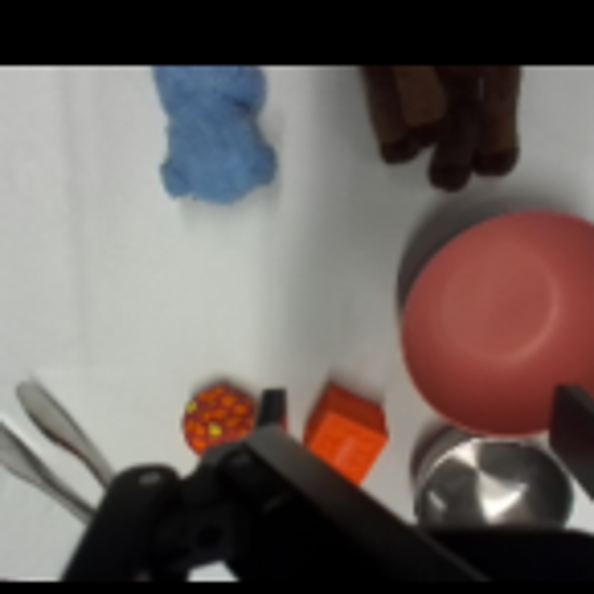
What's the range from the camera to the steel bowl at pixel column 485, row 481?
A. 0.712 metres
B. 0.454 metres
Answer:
B
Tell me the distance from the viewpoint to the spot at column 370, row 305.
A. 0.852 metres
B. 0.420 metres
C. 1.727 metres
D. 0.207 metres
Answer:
B
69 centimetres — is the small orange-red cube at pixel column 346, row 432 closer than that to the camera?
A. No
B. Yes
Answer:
B
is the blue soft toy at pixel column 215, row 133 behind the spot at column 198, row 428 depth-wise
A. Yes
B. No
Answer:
B
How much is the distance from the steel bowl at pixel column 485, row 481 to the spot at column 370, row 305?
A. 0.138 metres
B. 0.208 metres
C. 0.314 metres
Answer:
B
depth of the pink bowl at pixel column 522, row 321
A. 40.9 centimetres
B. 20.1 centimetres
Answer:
A
